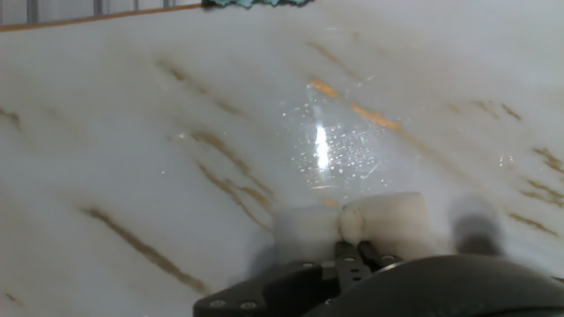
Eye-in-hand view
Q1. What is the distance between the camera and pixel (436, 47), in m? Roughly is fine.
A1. About 0.24 m.

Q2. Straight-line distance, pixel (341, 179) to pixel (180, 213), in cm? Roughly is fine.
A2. About 10 cm.

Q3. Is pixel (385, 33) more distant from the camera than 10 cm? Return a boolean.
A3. True

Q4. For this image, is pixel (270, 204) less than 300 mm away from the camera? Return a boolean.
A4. True

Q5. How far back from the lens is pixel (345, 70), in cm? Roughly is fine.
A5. About 24 cm.

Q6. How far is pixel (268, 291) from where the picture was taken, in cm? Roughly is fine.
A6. About 11 cm.

